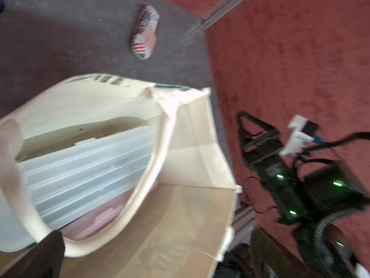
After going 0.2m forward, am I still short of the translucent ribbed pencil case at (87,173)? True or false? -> false
